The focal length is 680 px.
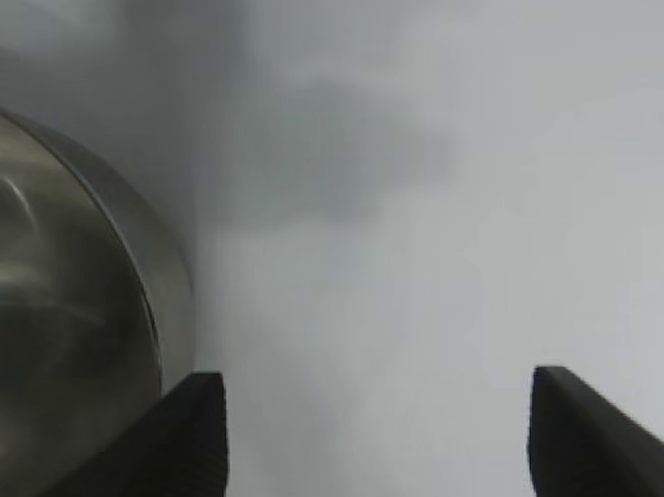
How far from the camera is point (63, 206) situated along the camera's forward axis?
1.032 ft

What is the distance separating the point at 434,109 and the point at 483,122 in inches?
0.84

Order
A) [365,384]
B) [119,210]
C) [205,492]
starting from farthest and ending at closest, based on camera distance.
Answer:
[365,384] → [119,210] → [205,492]

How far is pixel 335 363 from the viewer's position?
0.303 m

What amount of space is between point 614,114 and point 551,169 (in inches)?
1.26

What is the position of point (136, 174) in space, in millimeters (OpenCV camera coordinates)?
(-89, -34, 316)

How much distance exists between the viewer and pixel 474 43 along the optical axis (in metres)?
0.279

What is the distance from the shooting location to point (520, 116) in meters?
0.278

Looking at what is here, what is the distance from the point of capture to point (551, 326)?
28.2cm

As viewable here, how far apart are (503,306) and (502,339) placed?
0.56 inches

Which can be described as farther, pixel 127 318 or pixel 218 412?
pixel 127 318

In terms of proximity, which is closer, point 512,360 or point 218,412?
point 218,412

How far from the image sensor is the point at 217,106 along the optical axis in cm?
30.6

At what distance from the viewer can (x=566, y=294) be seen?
0.279m

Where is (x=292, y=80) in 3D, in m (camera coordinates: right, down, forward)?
(-0.017, -0.073, 0.297)

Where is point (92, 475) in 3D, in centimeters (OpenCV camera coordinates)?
(-3.0, 2.8, 8.7)

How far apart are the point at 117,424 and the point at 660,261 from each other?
0.247 metres

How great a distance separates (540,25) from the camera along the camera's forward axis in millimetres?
273

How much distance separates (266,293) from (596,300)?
141 mm

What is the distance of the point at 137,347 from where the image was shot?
12.55 inches

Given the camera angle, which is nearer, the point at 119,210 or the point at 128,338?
the point at 119,210

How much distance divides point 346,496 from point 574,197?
164mm

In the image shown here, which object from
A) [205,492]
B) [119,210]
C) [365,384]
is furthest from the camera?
[365,384]
